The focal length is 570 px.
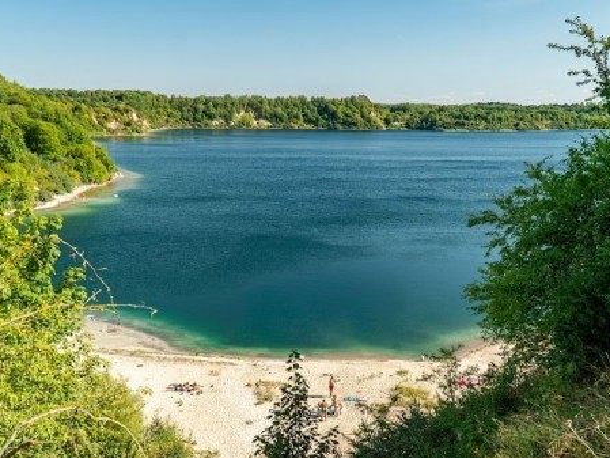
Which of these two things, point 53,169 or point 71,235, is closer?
point 71,235

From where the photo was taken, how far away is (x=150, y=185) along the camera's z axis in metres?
71.9

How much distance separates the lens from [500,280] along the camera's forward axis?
11192 mm

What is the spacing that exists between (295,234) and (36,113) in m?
51.3

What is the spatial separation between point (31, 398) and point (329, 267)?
104 ft

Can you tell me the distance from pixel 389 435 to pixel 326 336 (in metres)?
17.2

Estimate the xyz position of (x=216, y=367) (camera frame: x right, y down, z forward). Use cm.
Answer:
(-369, 579, 2386)

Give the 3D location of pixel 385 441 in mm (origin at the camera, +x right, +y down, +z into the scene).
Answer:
(1422, 3758, 10084)

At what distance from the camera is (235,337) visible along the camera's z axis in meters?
27.7

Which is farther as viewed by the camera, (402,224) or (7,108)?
(7,108)

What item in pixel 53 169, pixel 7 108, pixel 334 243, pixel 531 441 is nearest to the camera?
pixel 531 441

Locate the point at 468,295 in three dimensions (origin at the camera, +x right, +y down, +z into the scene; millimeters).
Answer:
(3754, 1533, 13069)

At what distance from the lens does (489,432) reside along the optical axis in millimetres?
8013

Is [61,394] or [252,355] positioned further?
[252,355]

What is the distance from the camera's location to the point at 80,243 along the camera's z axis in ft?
137

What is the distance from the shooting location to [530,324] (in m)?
10.5

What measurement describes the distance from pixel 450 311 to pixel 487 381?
65.5ft

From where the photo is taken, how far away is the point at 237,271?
36.8 meters

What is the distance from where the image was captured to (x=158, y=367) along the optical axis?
77.8 ft

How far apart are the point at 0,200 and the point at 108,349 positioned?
18288 mm

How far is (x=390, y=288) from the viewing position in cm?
3350

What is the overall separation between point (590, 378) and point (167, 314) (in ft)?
82.4

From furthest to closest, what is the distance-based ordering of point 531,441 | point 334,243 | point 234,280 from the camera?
1. point 334,243
2. point 234,280
3. point 531,441
